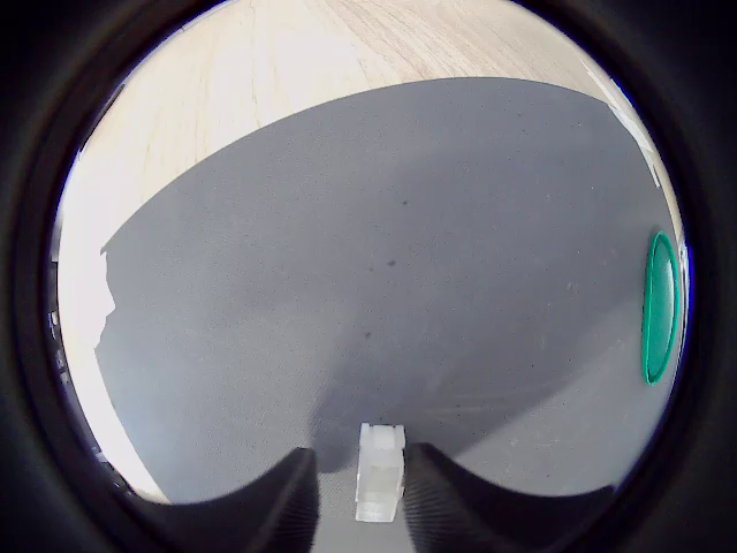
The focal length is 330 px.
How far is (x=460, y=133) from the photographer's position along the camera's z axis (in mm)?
90

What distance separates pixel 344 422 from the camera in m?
0.085

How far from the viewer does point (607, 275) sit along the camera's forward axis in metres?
0.086

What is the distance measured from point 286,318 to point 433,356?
41mm

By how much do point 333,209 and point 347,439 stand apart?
6.6 cm

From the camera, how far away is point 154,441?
8.4 centimetres

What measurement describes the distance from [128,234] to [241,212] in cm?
6.2

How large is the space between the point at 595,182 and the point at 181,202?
0.520 feet

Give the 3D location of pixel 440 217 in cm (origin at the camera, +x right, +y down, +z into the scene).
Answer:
(1.9, -1.9, 8.8)

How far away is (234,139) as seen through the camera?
0.297ft

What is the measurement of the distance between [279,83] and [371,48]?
0.040 m

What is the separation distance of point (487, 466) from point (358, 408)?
49 millimetres

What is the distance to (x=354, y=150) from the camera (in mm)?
90

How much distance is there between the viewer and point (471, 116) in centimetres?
9.0

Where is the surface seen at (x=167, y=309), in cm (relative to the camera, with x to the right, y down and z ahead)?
(-6.9, 0.8, 8.7)

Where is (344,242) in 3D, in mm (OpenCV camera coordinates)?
(-7, -12, 88)

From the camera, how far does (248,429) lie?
8.5 centimetres

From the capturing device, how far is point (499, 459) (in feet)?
0.272
